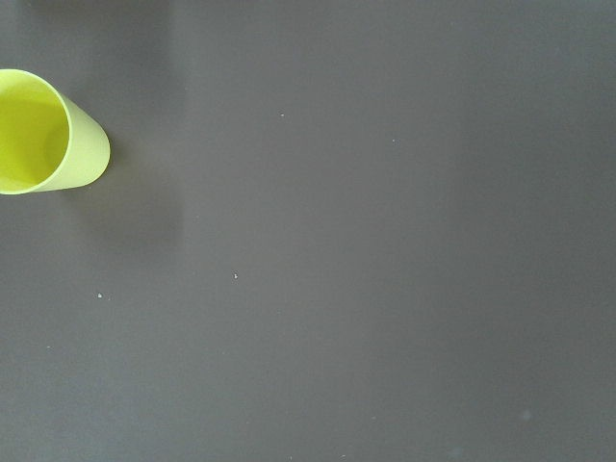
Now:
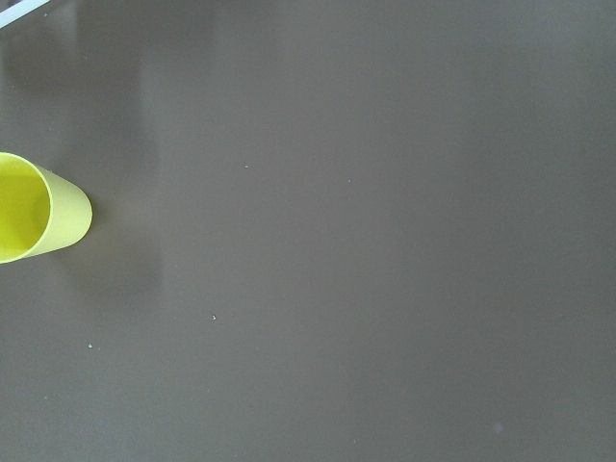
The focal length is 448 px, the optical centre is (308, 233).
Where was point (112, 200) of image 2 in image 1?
[132, 140]
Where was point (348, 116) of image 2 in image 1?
[399, 69]
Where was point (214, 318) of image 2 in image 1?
[235, 276]
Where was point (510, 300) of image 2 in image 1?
[552, 283]
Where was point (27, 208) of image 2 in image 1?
[39, 139]
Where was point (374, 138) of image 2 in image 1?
[425, 95]
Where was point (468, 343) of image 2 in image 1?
[503, 325]
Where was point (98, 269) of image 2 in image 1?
[113, 214]
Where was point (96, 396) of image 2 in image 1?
[103, 349]
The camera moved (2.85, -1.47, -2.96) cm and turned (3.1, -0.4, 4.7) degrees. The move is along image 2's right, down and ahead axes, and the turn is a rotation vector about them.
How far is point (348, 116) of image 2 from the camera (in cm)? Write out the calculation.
In image 1: (399, 69)
Lens distortion: small
Corrected for the turn = (399, 69) rotated by (-3.1, 0.4, -4.7) degrees = (388, 89)
Disparity in x = 388 - 348 = 40 px
Pixels from centre = 388 - 308 = 80 px
Depth = (focal length * move right - pixels from centre * move ahead) / disparity = (448 * 2.85 - 80 * (-2.96)) / 40 = (1276.8 - (-236.8)) / 40 = 1513.6 / 40 = 37.8 cm
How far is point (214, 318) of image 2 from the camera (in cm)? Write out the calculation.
In image 1: (235, 276)
Lens distortion: small
Corrected for the turn = (235, 276) rotated by (-3.1, 0.4, -4.7) degrees = (242, 306)
Disparity in x = 242 - 214 = 28 px
Pixels from centre = 242 - 308 = -66 px
Depth = (focal length * move right - pixels from centre * move ahead) / disparity = (448 * 2.85 - (-66) * (-2.96)) / 28 = (1276.8 - 195.36) / 28 = 1081.44 / 28 = 38.6 cm
